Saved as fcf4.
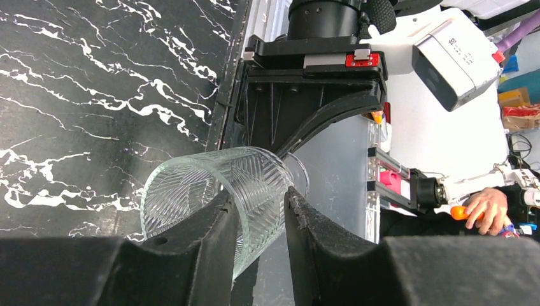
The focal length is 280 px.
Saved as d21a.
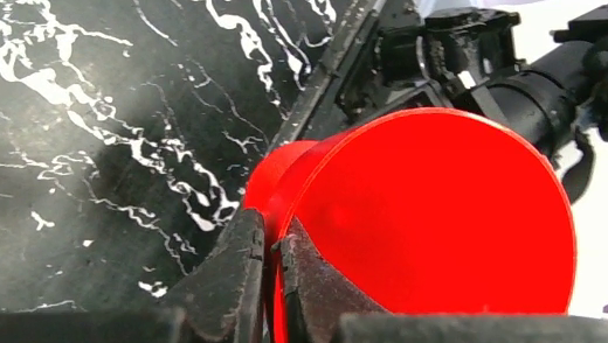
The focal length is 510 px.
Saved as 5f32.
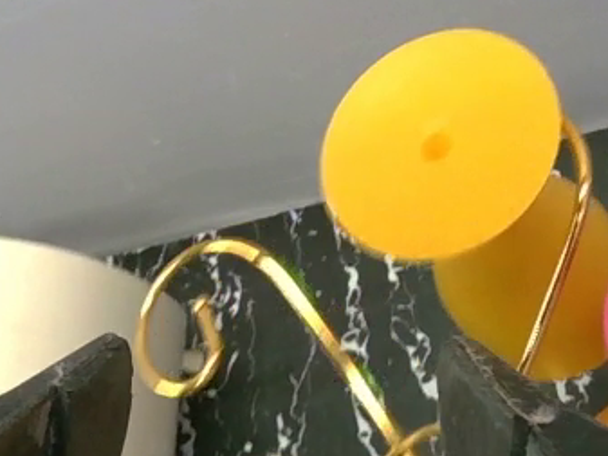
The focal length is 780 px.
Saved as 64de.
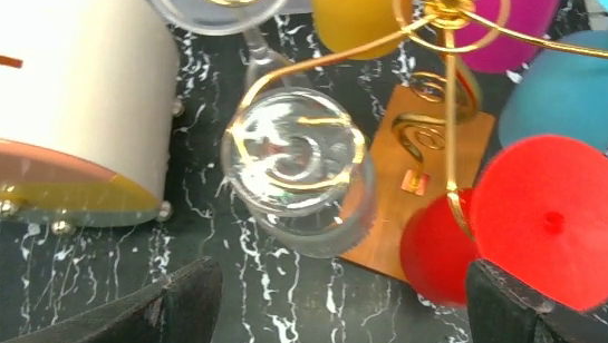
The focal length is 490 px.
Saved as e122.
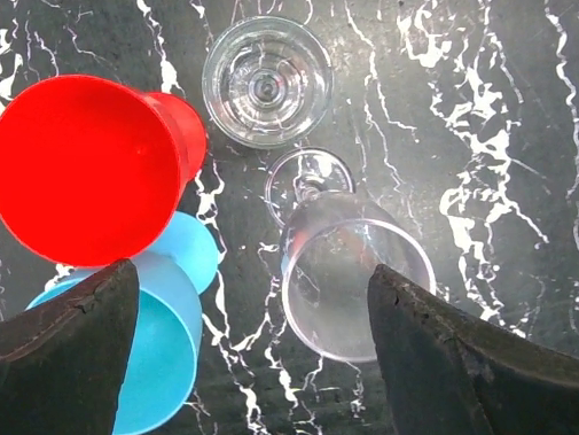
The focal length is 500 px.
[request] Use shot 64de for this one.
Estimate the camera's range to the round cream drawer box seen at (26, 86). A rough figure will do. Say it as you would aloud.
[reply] Three hundred sixty-one millimetres.
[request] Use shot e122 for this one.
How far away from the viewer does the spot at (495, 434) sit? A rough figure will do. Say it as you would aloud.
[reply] Seventy-three millimetres.
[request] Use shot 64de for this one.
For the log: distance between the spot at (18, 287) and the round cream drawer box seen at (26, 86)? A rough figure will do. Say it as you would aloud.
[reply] Three hundred three millimetres.
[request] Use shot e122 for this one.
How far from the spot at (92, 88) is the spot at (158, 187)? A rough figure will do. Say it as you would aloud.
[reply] Eighty-nine millimetres.
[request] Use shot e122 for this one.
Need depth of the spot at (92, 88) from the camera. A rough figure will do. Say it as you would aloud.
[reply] Two hundred twelve millimetres.
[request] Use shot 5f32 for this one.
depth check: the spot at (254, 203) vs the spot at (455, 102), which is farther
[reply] The spot at (254, 203).
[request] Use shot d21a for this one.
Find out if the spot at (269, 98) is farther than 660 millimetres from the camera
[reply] No.
